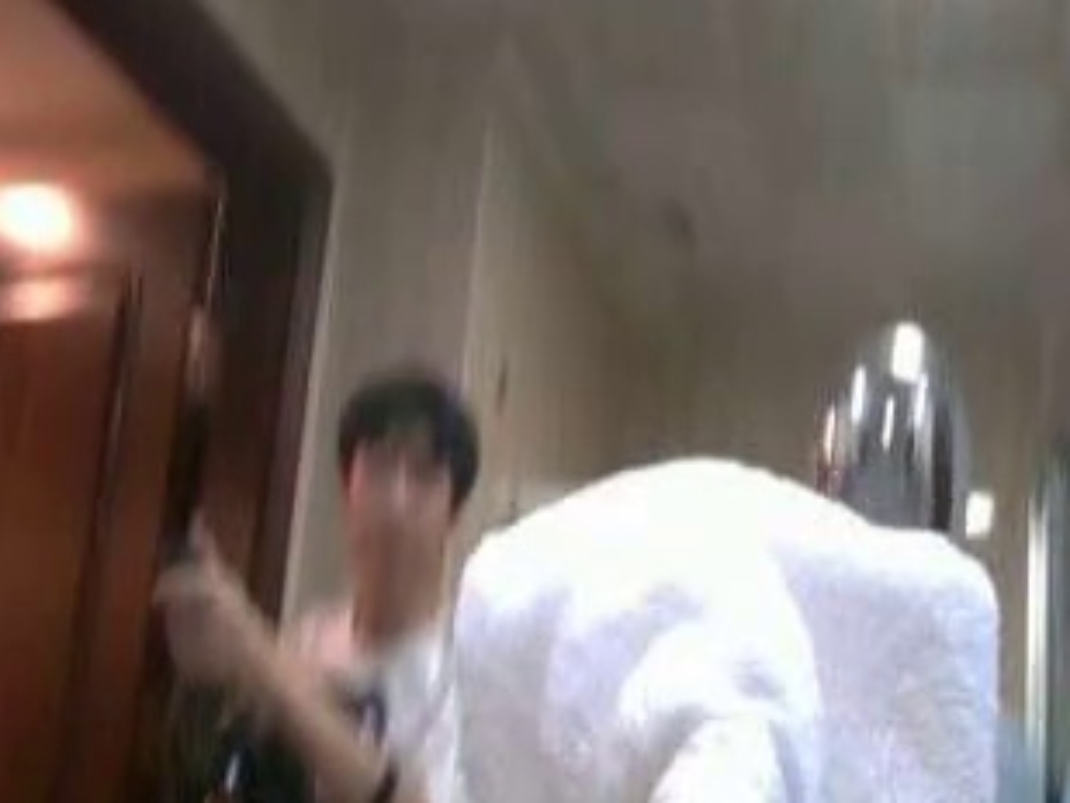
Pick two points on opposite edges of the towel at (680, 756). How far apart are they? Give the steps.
Actual span ≈ 10.5 cm
Edge pixels: (458, 756), (992, 756)
Apparent span = 992 − 458 = 534 px
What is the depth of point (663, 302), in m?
2.729
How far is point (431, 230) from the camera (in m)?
1.988
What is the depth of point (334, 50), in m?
1.986
